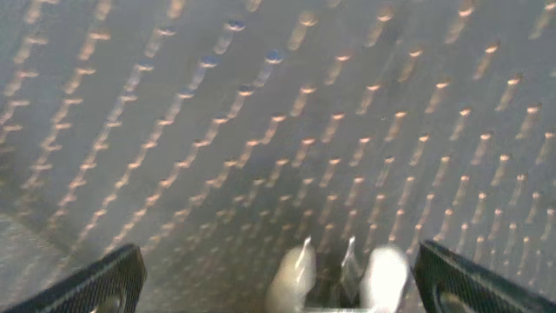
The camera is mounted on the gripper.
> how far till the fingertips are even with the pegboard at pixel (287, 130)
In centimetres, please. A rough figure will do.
5 centimetres
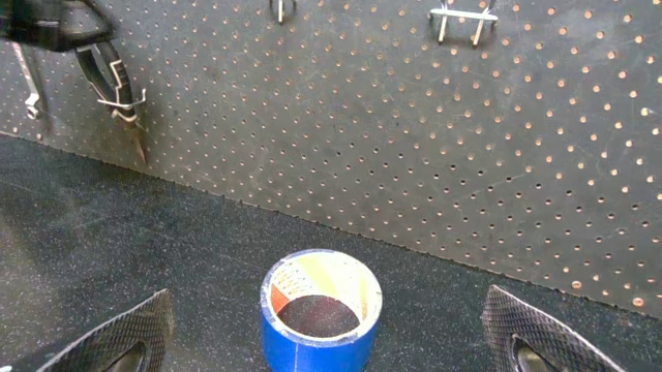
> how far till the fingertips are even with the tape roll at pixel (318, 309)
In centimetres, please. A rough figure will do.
14 centimetres
